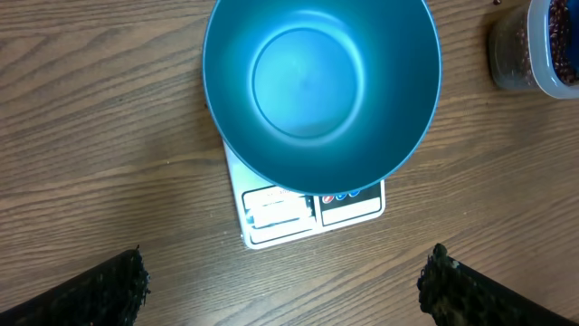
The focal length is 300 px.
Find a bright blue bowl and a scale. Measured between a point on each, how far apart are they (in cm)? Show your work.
Bright blue bowl: pixel (322, 67), depth ≈ 26.2 cm
Scale: pixel (284, 215), depth ≈ 28.7 cm
Gap in the image plane ≈ 14.1 cm
Depth gap = 28.7 - 26.2 = 2.5 cm
Distance = √(gap in the image plane² + depth gap²) = √(14.1² + 2.5²) = 14.3 cm
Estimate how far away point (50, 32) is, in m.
0.242
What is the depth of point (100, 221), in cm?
26.5
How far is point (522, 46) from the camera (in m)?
0.288
